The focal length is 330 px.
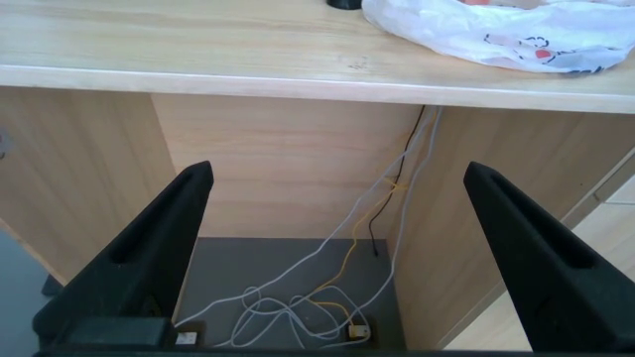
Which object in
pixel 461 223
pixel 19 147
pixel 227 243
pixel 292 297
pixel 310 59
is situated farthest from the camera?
pixel 227 243

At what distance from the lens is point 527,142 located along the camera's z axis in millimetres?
526

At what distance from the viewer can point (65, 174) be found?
1.712 feet

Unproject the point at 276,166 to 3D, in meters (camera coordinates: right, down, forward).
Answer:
(-0.125, -0.058, 0.979)

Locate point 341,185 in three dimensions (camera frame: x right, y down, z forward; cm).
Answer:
(7.7, 0.1, 105.4)

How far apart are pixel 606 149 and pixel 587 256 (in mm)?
429

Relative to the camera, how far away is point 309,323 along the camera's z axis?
3.469 ft

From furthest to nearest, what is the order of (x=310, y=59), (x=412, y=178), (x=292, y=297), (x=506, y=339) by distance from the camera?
(x=292, y=297), (x=412, y=178), (x=506, y=339), (x=310, y=59)

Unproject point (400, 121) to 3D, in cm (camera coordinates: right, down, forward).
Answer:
(22.3, -17.4, 88.1)

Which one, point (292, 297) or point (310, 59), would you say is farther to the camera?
point (292, 297)

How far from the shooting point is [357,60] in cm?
30.0

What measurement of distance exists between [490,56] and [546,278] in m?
0.29

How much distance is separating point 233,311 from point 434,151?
0.80 meters

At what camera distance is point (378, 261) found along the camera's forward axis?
1201 mm

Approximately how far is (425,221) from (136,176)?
73.8 cm

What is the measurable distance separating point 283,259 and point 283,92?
0.98 metres

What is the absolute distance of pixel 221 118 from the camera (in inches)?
33.35

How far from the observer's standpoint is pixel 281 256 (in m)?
1.19

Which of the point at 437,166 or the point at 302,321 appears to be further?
the point at 302,321

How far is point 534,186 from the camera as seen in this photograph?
20.13 inches

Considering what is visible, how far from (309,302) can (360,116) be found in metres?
0.64

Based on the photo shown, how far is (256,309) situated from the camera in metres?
1.07

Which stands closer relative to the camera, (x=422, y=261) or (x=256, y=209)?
(x=422, y=261)
